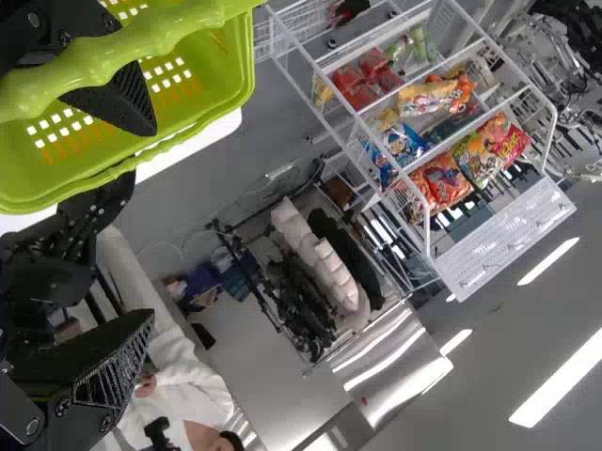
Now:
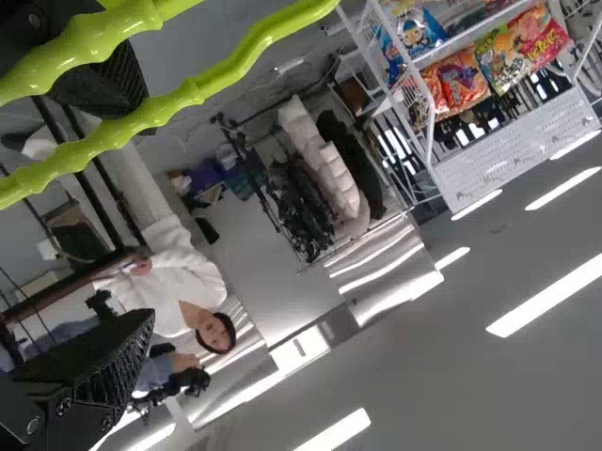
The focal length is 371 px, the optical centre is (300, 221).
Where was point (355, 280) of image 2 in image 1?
[360, 374]
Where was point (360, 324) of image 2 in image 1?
[373, 426]
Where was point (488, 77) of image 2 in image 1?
[469, 175]
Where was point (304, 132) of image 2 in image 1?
[297, 230]
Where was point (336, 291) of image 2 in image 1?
[341, 389]
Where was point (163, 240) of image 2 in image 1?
[166, 353]
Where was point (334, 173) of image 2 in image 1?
[330, 268]
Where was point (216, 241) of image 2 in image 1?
[213, 346]
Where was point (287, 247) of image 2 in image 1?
[289, 348]
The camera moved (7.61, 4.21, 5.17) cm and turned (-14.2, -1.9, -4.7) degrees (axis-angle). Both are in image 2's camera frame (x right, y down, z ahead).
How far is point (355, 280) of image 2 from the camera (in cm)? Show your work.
Same point in image 1: (360, 374)
Lens distortion: small
Without the rotation = (360, 374) rotated by (14.2, 1.9, 4.7) degrees = (360, 280)
Disparity in x = 360 - 355 = 5 px, too small to triangulate
Depth by eye ≈ 373.0 cm
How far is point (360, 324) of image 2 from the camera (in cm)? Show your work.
Same point in image 1: (373, 426)
Lens distortion: small
Without the rotation = (373, 426) rotated by (14.2, 1.9, 4.7) degrees = (366, 324)
Disparity in x = 366 - 360 = 6 px, too small to triangulate
Depth by eye ≈ 378.1 cm
